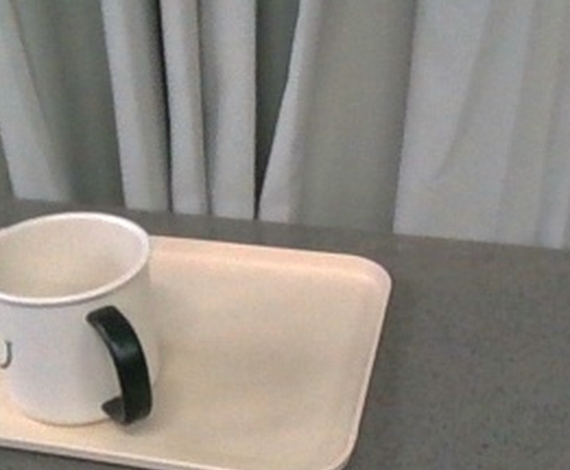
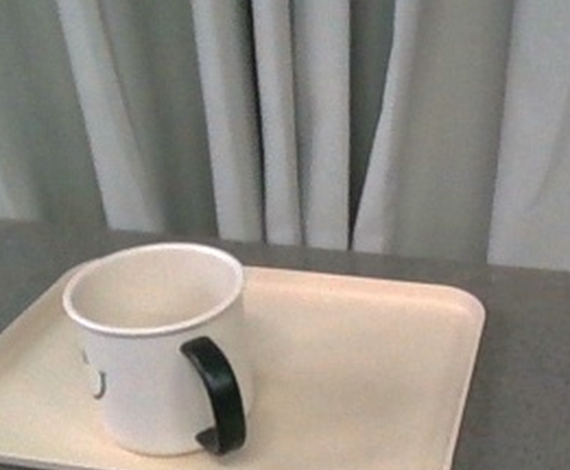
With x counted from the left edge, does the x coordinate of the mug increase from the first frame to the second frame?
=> yes
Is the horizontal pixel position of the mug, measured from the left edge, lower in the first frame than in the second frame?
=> yes
